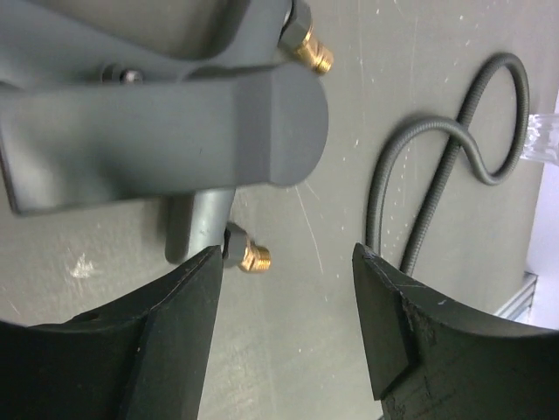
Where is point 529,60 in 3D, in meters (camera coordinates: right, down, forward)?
(0.334, -0.203, 0.459)

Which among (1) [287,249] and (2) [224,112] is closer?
(2) [224,112]

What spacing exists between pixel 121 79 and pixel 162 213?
9.3cm

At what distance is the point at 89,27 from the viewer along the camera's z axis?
138 mm

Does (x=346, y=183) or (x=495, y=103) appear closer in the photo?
(x=346, y=183)

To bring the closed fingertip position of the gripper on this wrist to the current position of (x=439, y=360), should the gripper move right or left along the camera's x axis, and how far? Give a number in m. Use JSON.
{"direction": "right", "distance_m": 0.025}

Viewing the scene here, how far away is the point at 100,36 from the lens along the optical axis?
0.14 metres

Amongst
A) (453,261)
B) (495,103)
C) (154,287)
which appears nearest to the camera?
(154,287)

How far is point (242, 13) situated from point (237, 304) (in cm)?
19.6

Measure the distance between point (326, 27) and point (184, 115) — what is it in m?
0.20

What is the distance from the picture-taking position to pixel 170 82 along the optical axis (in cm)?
9.0

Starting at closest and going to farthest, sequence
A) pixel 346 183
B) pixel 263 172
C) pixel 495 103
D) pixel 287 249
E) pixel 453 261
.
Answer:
pixel 263 172
pixel 287 249
pixel 346 183
pixel 495 103
pixel 453 261

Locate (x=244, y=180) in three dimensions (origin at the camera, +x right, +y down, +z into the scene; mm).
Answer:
(-14, -10, 120)

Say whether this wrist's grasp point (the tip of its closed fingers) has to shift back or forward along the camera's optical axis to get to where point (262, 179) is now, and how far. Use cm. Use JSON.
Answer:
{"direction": "back", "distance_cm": 2.0}

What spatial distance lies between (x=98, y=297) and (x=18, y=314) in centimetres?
3.8

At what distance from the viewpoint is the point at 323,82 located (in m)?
0.26

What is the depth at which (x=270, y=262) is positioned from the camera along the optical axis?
9.84 inches

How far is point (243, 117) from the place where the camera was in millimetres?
112

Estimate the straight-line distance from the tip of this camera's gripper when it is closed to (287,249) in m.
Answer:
0.13

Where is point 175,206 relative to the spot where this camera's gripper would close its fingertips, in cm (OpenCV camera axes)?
(-6.4, -2.1, 4.7)

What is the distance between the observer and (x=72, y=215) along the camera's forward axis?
182 mm

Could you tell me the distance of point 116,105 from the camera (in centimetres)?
8.0

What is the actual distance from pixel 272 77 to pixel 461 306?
0.10 metres

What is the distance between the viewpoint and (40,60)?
12.9 cm

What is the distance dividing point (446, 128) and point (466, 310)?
1.048 ft

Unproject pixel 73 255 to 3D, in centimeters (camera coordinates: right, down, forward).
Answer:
(-11.6, 2.5, 18.7)

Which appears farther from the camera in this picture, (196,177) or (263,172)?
(263,172)
